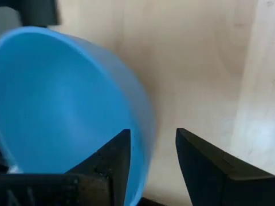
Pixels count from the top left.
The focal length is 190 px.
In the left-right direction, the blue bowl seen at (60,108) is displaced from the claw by 4 inches left.
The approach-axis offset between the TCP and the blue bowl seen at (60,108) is 3 inches.
